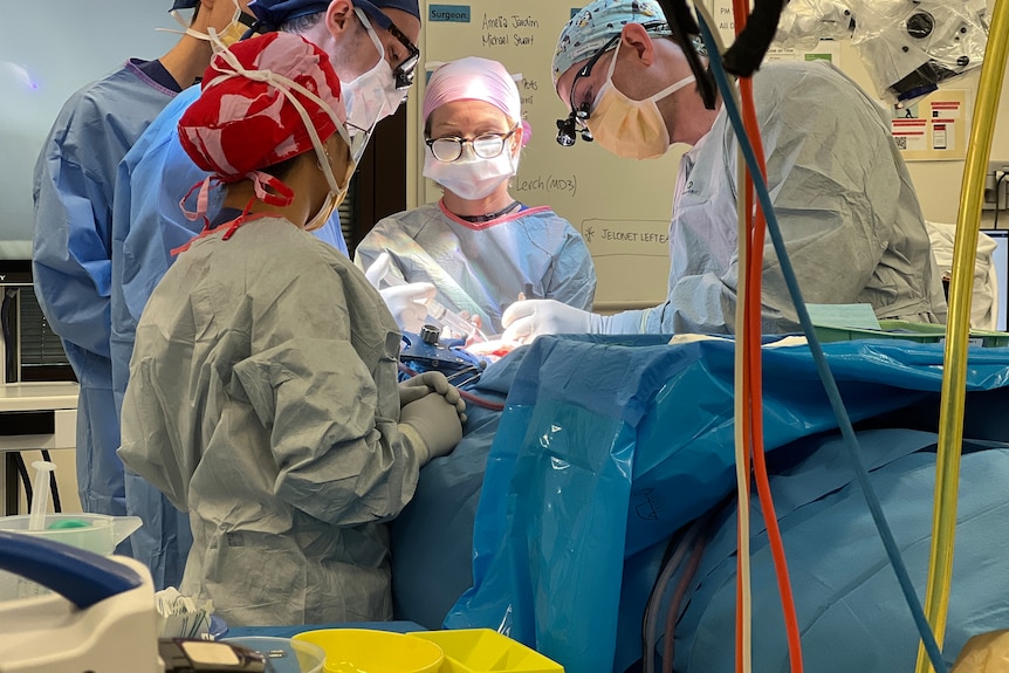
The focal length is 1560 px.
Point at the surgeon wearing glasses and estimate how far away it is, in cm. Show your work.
Position in the image: (479, 210)
Endpoints: (453, 62), (498, 331)
Size in pixels = sqrt((498 - 453)^2 + (331 - 62)^2) = 273 px
Actual size: about 47.7 cm
Distance from the camera = focal length * actual size / size in pixels = 1560 * 47.7 / 273 = 272.6 cm
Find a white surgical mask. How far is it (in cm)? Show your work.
Position in the image: (371, 91)
Endpoints: (358, 158), (364, 13)
Size in pixels = sqrt((364 - 358)^2 + (158 - 13)^2) = 145 px
Actual size: about 21.2 cm
Distance from the camera = focal length * actual size / size in pixels = 1560 * 21.2 / 145 = 228.1 cm
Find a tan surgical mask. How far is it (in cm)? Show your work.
Position in the image: (630, 119)
Endpoints: (596, 98), (668, 143)
Size in pixels = sqrt((668 - 596)^2 + (143 - 98)^2) = 85 px
Actual size: about 12.7 cm
Distance from the camera = focal length * actual size / size in pixels = 1560 * 12.7 / 85 = 233.1 cm
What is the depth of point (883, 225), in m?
1.894
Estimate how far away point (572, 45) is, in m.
2.310
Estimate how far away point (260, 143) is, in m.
1.764
